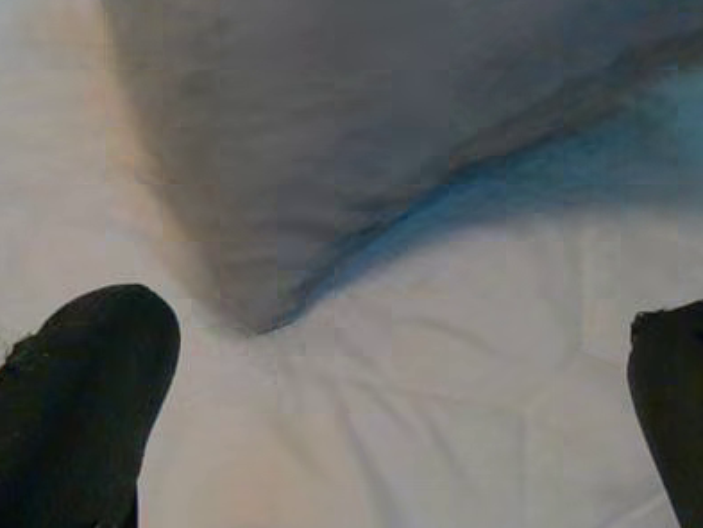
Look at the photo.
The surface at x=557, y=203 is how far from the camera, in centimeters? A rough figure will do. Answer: About 31 cm.
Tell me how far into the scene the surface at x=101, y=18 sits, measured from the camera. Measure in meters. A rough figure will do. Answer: About 0.40 m.
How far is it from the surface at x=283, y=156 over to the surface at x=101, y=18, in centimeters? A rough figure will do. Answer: About 19 cm.
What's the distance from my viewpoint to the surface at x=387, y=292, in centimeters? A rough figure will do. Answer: About 29 cm.
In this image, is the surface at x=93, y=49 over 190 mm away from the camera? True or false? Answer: True.
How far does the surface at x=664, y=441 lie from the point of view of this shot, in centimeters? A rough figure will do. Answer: About 9 cm.
